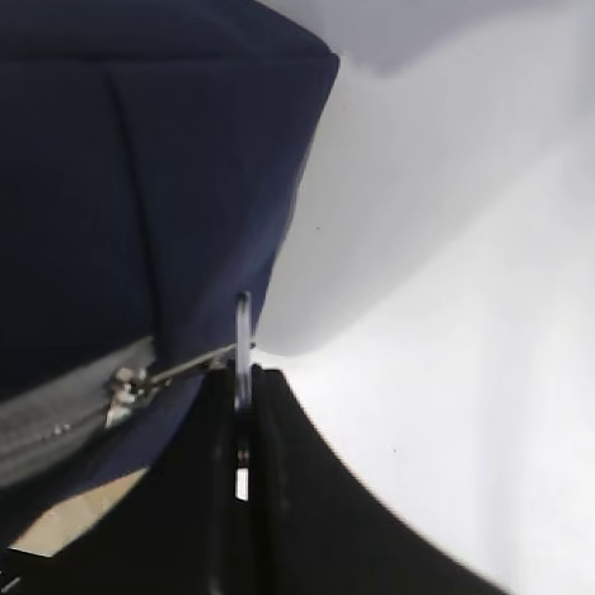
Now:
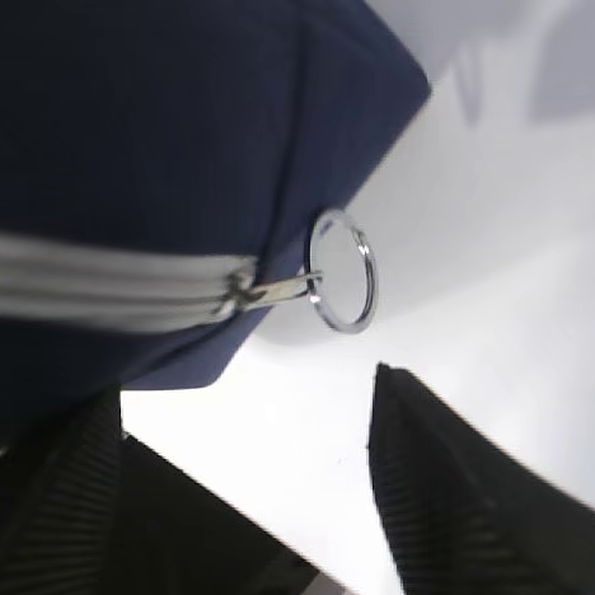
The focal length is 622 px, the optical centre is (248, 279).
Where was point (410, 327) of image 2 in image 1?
[412, 302]
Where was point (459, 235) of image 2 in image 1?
[428, 192]
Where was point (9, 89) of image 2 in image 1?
out of view
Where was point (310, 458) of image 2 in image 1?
[362, 462]
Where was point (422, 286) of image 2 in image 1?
[410, 256]
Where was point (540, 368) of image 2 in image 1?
[562, 306]
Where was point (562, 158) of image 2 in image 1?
[506, 74]
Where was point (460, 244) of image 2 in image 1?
[433, 201]
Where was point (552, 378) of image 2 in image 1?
[579, 313]
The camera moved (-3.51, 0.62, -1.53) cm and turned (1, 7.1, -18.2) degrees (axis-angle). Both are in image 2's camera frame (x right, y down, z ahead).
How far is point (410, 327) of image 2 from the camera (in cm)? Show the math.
Match in image 1: (412, 302)
Lens distortion: small
With the camera's turn undone = (412, 302) rotated by (-1, -7.1, 18.2) degrees = (317, 349)
Shift in x = 317 - 410 = -93 px
Pixels from centre = 317 - 248 = 69 px
Depth = (focal length * move right - pixels from centre * move ahead) / shift = (622 * (-3.51) - 69 * (-1.53)) / (-93) = (-2183.22 - (-105.57)) / (-93) = -2077.65 / (-93) = 22.3 cm
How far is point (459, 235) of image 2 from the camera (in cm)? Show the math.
Match in image 1: (428, 192)
Lens distortion: small
With the camera's turn undone = (428, 192) rotated by (-1, -7.1, 18.2) degrees = (364, 252)
Shift in x = 364 - 459 = -95 px
Pixels from centre = 364 - 248 = 116 px
Depth = (focal length * move right - pixels from centre * move ahead) / shift = (622 * (-3.51) - 116 * (-1.53)) / (-95) = (-2183.22 - (-177.48)) / (-95) = -2005.74 / (-95) = 21.1 cm
